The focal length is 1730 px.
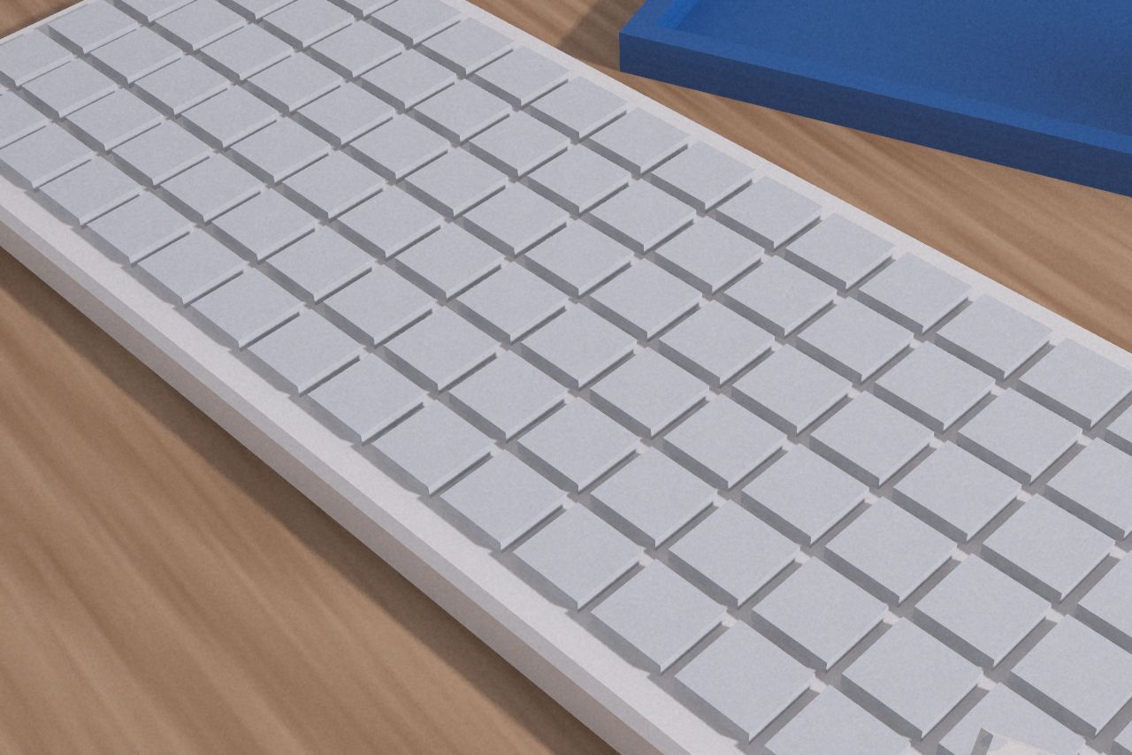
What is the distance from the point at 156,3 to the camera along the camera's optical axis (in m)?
0.434

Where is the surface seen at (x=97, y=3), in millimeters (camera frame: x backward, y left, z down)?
(-435, 118, -94)

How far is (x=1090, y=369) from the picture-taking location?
1.068 feet

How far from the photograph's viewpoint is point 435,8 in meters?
0.427

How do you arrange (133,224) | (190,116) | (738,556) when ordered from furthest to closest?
(190,116) > (133,224) > (738,556)

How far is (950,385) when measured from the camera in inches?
12.75

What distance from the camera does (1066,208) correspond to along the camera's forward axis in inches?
15.27

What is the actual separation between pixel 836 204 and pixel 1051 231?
5.2 cm

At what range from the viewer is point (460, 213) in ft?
1.216

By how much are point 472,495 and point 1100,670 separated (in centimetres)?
11.0

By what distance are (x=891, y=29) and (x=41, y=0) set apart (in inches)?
8.98

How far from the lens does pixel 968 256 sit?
37.7cm

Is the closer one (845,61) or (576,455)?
(576,455)

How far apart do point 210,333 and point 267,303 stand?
0.013 meters

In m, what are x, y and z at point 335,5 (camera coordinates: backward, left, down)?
(-0.429, 0.057, -0.093)

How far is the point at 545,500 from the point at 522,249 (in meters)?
0.073

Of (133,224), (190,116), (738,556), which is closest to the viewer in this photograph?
(738,556)

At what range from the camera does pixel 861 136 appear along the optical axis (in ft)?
1.346

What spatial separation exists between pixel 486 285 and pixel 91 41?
139mm

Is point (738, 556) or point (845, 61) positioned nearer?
point (738, 556)

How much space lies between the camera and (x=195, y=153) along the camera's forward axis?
386 millimetres

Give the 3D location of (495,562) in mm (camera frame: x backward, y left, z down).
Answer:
(-300, 12, 32)

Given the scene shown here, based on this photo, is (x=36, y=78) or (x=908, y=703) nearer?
(x=908, y=703)
